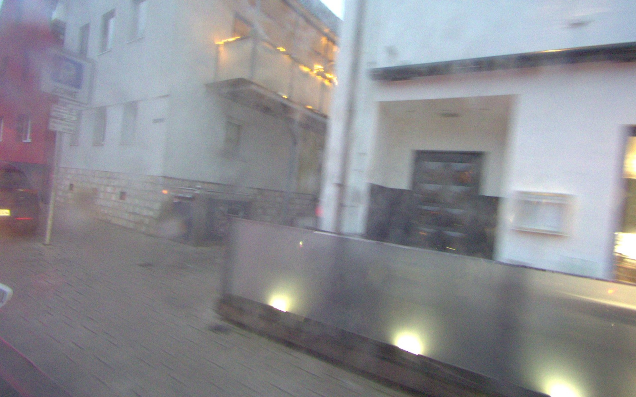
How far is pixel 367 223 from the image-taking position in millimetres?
5227

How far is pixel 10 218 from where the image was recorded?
21.4 ft

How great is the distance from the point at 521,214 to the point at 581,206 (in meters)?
0.62

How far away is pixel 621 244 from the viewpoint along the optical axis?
3.72m

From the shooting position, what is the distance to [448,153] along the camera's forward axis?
5.64 meters

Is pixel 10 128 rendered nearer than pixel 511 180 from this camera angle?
No

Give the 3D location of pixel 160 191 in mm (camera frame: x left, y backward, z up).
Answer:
(3935, -8096, 386)

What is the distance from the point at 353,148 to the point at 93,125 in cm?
968

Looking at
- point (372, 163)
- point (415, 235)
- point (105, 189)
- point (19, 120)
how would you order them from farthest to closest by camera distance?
point (19, 120), point (105, 189), point (415, 235), point (372, 163)

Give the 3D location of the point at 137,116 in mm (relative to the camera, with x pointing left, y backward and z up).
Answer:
(4942, -8907, 2379)

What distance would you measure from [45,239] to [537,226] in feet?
27.4

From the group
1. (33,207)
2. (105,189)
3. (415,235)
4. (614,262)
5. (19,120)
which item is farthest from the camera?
(19,120)

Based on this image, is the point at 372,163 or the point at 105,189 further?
the point at 105,189

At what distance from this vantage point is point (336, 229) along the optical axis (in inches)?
213

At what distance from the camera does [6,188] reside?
6.47 meters

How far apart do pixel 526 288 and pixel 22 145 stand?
746 inches

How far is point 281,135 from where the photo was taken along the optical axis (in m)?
11.3

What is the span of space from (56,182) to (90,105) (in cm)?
814

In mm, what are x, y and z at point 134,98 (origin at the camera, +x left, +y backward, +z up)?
(5057, -8953, 2887)

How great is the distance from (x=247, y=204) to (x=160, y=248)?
7.75ft

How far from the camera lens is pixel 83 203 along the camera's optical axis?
35.4 ft

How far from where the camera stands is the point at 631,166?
3.69 metres

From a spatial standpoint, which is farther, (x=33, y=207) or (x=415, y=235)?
(x=33, y=207)
